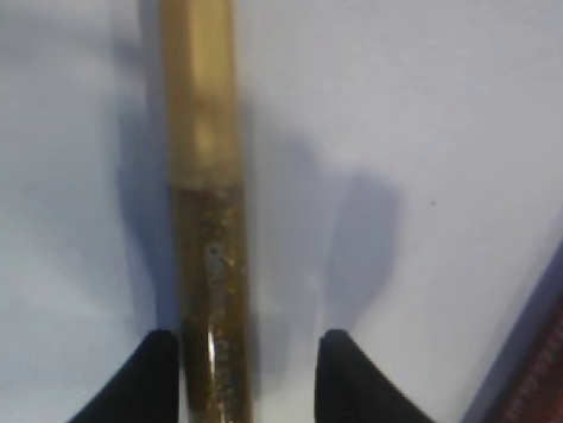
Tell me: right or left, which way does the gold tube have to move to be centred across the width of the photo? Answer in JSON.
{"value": "right"}
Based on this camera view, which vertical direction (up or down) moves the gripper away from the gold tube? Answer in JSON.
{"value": "down"}
